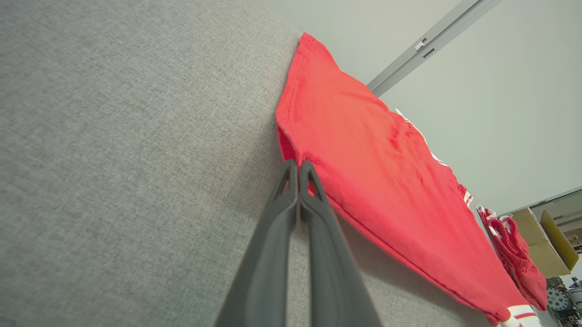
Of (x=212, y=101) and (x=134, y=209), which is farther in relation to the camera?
(x=212, y=101)

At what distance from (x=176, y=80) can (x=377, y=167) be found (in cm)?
20.4

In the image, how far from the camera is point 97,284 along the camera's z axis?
0.279 ft

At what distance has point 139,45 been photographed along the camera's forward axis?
0.142 m

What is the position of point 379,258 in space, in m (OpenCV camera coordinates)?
(0.075, 0.085, 0.188)

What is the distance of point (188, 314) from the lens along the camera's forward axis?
3.91 inches

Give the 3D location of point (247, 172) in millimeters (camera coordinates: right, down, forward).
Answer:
(-29, 10, 147)

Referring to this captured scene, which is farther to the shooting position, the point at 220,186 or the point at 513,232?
the point at 513,232

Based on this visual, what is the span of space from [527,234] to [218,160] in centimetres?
138.7

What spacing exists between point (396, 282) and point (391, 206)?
2.63 inches

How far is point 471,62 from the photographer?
0.630 meters

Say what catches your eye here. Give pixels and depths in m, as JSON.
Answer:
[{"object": "cloth", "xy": [378, 163], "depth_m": 0.247}]

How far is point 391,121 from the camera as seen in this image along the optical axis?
1.122 ft

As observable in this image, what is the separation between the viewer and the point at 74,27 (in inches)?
4.76

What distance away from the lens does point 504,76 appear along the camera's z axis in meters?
0.638

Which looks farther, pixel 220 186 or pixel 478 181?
pixel 478 181

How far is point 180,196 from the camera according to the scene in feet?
0.384

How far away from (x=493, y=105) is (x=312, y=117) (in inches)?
31.89
